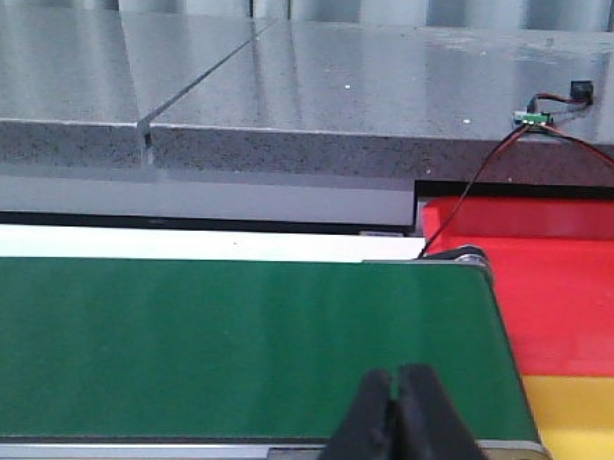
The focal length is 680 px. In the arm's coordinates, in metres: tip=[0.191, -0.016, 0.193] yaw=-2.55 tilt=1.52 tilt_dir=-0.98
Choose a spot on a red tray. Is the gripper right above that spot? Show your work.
Red tray: at (613, 289)
Where the gripper would land: below the picture
Error right in the picture ≈ 0.158 m
Error up in the picture ≈ 0.370 m
Picture right, in the arm's axes = (cos(yaw), sin(yaw)) = (cos(-2.55), sin(-2.55)) = (-0.830, -0.558)
Picture up, in the arm's axes = (-sin(yaw), cos(yaw)) = (0.558, -0.830)
Move = error right · picture right + error up · picture up = 0.158 · (-0.830, -0.558) + 0.370 · (0.558, -0.830) = (0.075, -0.395) m
New position = tip + move = (0.191, -0.016) + (0.075, -0.395) = (0.266, -0.411) m
Distance to move = √(0.075² + (-0.395)²) = 0.402 m
Lined up (within 0.02 m)? 0.402 ≥ 0.02, so no
